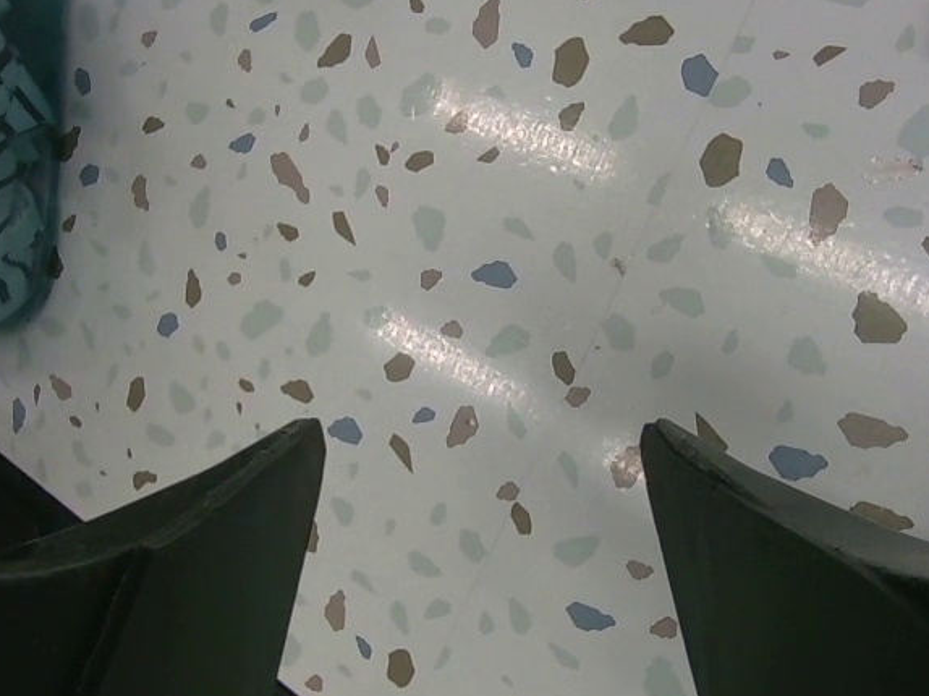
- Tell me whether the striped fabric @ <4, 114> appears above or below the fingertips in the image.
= above
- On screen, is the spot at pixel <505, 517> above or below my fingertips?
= below
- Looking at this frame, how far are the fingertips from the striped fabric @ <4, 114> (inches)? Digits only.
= 13.2
